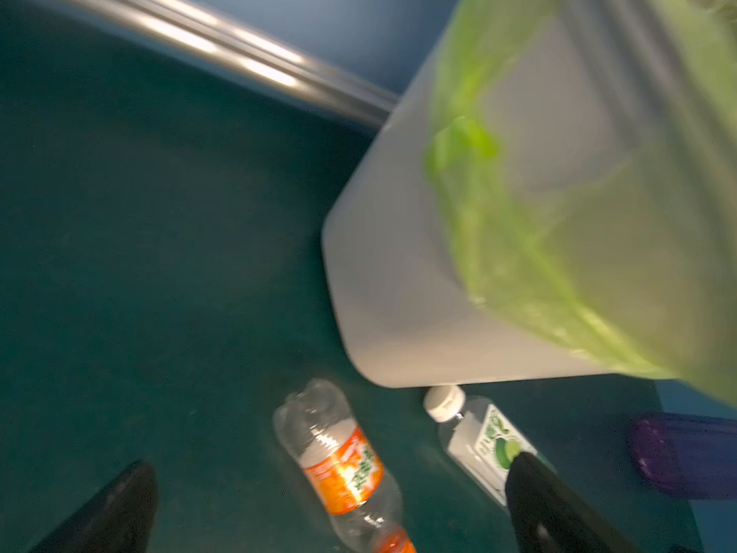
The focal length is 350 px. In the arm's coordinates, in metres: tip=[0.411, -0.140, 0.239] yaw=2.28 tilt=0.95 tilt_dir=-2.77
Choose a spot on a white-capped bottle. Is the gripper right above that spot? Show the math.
White-capped bottle: at (481, 440)
Going straight down, the gripper lands at: (207, 439)
Gap right in the picture ≈ 0.254 m
Gap up in the picture ≈ -0.005 m
Picture right, in the arm's axes = (cos(yaw), sin(yaw)) = (cos(2.28), sin(2.28)) = (-0.651, 0.759)
Picture up, in the arm's axes = (-sin(yaw), cos(yaw)) = (-0.759, -0.651)
Move = gap right × picture right + gap up × picture up = 0.254 × (-0.651, 0.759) + (-0.005) × (-0.759, -0.651) = (-0.162, 0.196) m
Target = tip + move = (0.411, -0.140) + (-0.162, 0.196) = (0.249, 0.056) m
Distance to move = √((-0.162)² + 0.196²) = 0.254 m
Lined up (within 0.02 m)? 0.254 ≥ 0.02, so no
